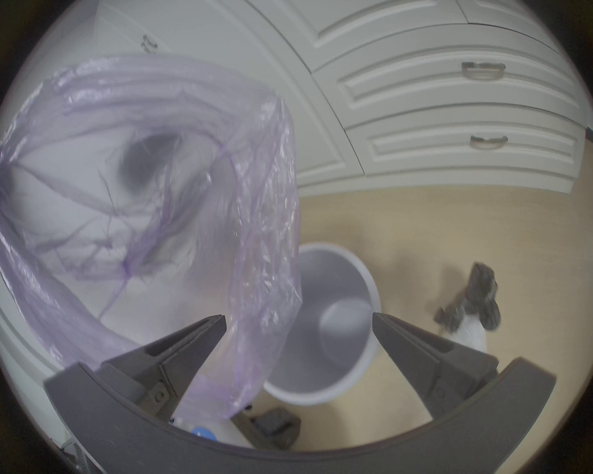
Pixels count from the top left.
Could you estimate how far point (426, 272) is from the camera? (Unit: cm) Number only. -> 32
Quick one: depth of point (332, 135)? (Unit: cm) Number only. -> 45
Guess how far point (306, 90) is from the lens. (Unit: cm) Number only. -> 35
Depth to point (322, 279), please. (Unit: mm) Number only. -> 323
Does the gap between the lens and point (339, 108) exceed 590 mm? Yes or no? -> no
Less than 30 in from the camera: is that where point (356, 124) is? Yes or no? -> yes
